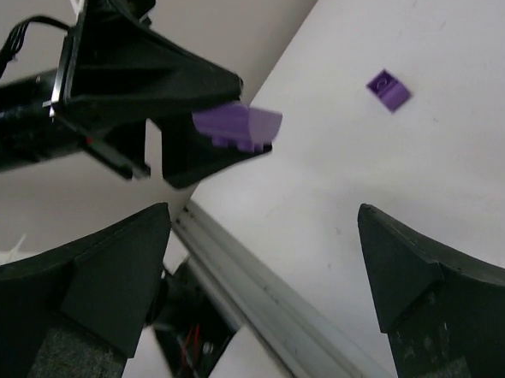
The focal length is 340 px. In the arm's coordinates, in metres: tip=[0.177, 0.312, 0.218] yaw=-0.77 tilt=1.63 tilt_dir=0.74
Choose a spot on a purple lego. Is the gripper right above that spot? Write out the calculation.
Purple lego: at (384, 86)
Where the gripper would land: (453, 331)
Error right in the picture ≈ 0.028 m (measured in the arm's xy plane; from this camera angle, the point appears left of the landing spot)
Error up in the picture ≈ 0.278 m
Picture right, in the arm's axes = (cos(yaw), sin(yaw)) = (cos(-0.77), sin(-0.77)) = (0.718, -0.696)
Picture up, in the arm's axes = (-sin(yaw), cos(yaw)) = (0.696, 0.718)
Move = error right × picture right + error up × picture up = 0.028 × (0.718, -0.696) + 0.278 × (0.696, 0.718) = (0.214, 0.180) m
Goal = tip + move = (0.177, 0.312) + (0.214, 0.180) = (0.391, 0.492) m
Distance to move = √(0.214² + 0.180²) = 0.280 m
Lined up (within 0.02 m)? 0.280 ≥ 0.02, so no
